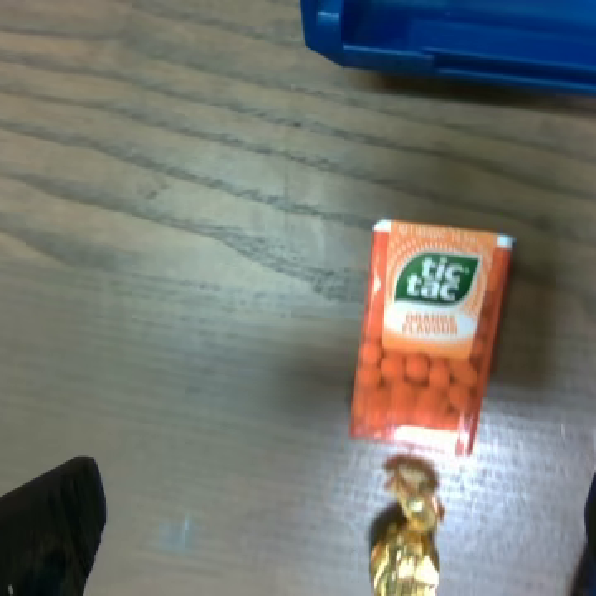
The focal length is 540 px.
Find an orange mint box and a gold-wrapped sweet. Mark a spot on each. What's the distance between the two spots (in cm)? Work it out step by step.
Orange mint box: pixel (437, 265), depth ≈ 14.6 cm
Gold-wrapped sweet: pixel (404, 560), depth ≈ 16.0 cm
Gap across the image ≈ 8.8 cm
Depth gap = 16.0 − 14.6 = 1.4 cm
Distance = √(gap across the image² + depth gap²) = √(8.8² + 1.4²) = 8.9 cm
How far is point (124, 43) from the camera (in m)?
0.166
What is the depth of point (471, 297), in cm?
14.7
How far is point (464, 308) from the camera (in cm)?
14.7
